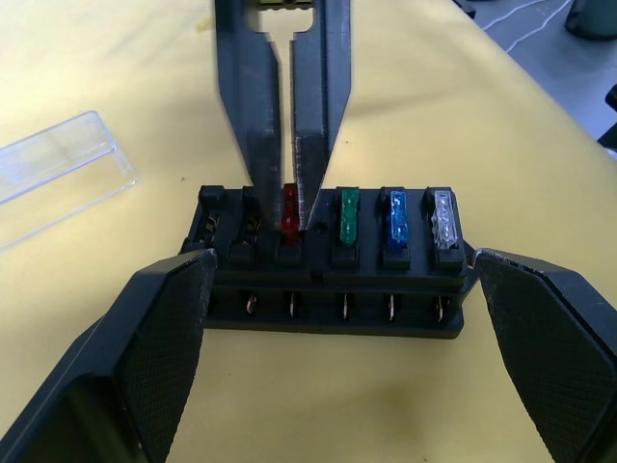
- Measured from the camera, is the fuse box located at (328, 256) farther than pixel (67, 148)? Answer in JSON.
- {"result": false}
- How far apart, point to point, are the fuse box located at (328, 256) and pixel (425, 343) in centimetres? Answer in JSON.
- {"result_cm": 4.6}
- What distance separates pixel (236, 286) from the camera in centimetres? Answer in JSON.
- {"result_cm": 12.1}
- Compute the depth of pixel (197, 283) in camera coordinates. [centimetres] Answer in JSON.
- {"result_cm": 8.7}
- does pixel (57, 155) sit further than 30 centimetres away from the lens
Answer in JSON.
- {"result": false}
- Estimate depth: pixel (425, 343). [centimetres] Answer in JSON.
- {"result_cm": 12.7}
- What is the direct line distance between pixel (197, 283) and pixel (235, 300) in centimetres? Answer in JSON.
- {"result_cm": 4.4}
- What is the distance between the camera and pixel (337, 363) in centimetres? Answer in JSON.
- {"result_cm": 12.6}
